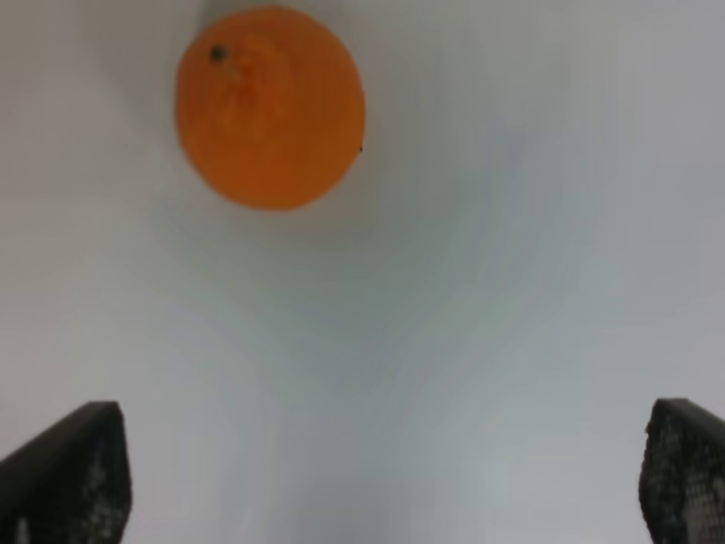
Seen from the camera, point x=504, y=314 lies at a depth of 335 mm.
From point x=504, y=314 to point x=25, y=232 it is 231 mm.
The distance from the camera to point x=36, y=44 is 324 mm.
From the lens, point x=463, y=193 is about 332 mm away.
Measured from the camera, point x=493, y=491 is 341 mm away.
The distance from the camera to point x=466, y=197 is 332 mm.
As the crow flies, point x=463, y=193 to point x=493, y=491 is 147 mm.
